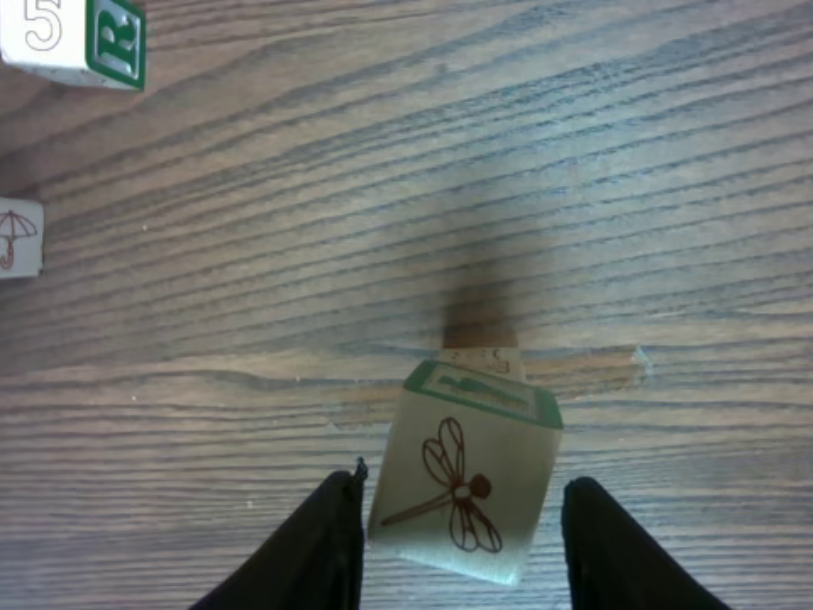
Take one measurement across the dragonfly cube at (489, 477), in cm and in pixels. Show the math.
True span ~ 2.8 cm
Endpoints: (387, 450), (546, 492)
Span in pixels = sqrt((546 - 387)**2 + (492 - 450)**2) = 164 px
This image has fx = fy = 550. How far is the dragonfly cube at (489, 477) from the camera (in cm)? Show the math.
Depth = focal length * true span / span in pixels = 550 * 2.8 / 164 = 9.4 cm
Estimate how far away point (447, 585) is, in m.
0.227
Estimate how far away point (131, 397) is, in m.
0.227
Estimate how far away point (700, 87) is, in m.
0.201
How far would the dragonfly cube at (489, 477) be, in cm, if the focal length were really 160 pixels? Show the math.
Depth = focal length * true span / span in pixels = 160 * 2.8 / 164 = 2.7 cm
